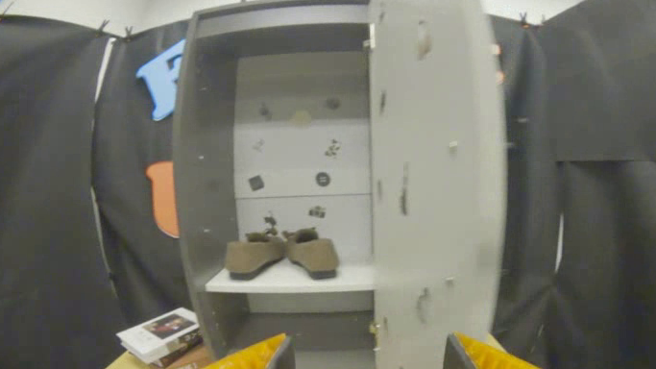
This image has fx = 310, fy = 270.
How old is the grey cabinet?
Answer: The photo doesn't show how old the cabinet is.
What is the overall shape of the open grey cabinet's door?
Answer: A tall rectangle
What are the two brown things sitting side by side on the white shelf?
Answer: They are a pair of brown shoes.
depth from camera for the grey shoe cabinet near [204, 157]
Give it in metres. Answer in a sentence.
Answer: The depth is 0.64 metres.
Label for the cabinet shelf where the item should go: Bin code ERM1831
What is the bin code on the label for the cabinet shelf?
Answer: ERM1831
